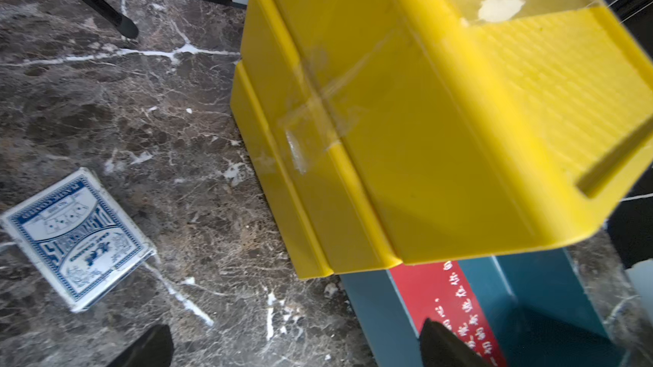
the blue-and-white playing-card box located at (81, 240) lateral offset from jaws: left by 17 cm
